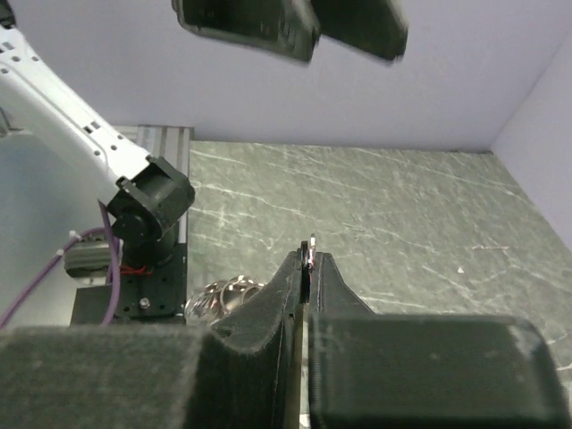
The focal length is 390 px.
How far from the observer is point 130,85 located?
68.0 cm

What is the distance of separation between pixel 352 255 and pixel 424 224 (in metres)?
0.170

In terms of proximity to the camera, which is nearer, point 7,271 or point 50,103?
point 50,103

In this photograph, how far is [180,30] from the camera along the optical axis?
0.621m

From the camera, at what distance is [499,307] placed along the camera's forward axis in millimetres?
580

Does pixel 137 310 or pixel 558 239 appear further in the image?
pixel 558 239

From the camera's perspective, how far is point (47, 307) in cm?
48.7

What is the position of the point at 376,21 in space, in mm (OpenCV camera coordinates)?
(36, -77, 151)

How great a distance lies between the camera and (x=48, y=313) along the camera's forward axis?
483mm

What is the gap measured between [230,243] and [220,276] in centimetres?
5.9

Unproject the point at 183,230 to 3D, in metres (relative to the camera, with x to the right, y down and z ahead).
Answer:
(-0.150, 0.023, 0.596)

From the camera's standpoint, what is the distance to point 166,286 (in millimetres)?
517

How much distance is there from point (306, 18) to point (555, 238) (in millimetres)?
794

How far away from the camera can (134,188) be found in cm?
43.5

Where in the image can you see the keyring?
[221,297]

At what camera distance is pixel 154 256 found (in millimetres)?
513

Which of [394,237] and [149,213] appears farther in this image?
[394,237]

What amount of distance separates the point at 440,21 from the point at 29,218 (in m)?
0.724
